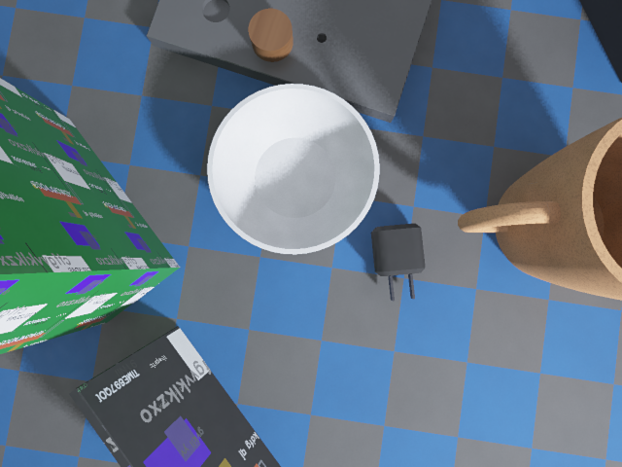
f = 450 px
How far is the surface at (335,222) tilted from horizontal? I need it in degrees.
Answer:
51
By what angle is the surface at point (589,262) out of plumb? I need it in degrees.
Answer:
0
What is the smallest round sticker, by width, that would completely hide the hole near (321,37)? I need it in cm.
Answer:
0.6
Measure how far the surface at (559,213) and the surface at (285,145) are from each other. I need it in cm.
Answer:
16.5
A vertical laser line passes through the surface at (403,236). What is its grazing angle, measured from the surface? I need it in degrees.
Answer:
90
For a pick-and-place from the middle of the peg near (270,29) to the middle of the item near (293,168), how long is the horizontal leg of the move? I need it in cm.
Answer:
8.7
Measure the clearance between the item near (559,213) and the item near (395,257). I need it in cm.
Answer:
2.4
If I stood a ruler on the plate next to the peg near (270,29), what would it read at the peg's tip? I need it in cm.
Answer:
1.5
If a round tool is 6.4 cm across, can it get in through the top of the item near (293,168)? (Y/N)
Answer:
Y
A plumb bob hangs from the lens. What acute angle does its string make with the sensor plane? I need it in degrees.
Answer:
86
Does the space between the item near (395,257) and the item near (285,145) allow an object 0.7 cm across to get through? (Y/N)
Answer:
Y
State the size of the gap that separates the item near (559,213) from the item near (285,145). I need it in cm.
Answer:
4.8
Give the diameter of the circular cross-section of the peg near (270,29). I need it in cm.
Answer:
2.7
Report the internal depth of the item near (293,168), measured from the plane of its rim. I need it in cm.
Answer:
3.0
